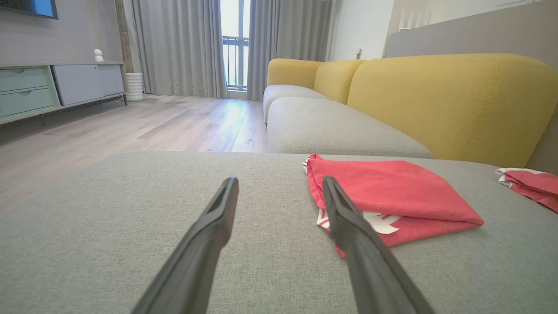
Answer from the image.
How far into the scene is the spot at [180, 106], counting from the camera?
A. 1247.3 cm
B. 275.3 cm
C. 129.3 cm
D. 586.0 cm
B

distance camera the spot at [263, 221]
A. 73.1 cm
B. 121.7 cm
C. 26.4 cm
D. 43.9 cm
C

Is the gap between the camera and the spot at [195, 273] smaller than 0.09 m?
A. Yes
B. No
A

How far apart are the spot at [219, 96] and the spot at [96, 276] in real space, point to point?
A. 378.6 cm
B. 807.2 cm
A

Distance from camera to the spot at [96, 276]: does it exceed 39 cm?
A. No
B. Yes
A

